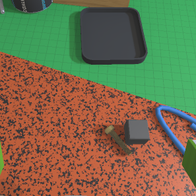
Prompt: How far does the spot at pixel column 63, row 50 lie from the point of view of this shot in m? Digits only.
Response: 0.338

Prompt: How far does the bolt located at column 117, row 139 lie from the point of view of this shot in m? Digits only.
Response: 0.273

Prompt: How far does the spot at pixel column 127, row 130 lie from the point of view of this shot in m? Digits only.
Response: 0.273

